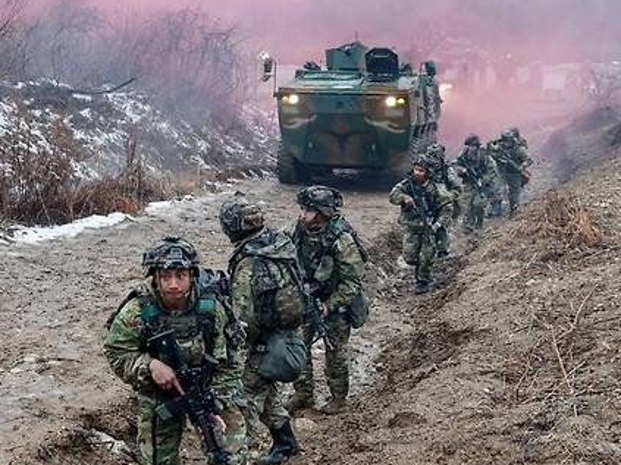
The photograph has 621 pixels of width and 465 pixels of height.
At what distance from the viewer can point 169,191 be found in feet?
43.6

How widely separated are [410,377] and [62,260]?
13.9ft

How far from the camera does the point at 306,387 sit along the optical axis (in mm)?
6123

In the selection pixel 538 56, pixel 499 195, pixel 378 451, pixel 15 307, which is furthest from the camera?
pixel 538 56

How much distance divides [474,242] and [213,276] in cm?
837

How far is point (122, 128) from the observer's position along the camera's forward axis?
52.9 feet

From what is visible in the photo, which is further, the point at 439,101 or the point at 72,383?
the point at 439,101

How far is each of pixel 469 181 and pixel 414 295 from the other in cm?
346

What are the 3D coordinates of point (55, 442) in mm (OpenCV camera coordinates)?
(-1475, 1212, 4788)

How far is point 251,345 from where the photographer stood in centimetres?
505

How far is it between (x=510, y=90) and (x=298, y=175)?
32.0 m

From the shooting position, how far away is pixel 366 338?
795 cm

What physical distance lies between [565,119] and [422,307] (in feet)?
85.5

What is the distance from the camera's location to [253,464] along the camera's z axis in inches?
208

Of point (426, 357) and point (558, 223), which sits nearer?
point (426, 357)

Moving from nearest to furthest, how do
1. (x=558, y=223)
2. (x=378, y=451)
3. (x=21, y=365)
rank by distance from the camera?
1. (x=378, y=451)
2. (x=21, y=365)
3. (x=558, y=223)

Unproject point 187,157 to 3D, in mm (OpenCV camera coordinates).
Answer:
(-2494, -1511, 17017)

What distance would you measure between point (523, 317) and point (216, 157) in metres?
12.2

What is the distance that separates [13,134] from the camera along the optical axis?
503 inches

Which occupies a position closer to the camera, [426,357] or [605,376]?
[605,376]

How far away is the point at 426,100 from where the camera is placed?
15660mm

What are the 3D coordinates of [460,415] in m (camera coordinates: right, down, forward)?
(0.92, 1.12, 5.09)

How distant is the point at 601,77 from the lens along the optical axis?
38.0 m
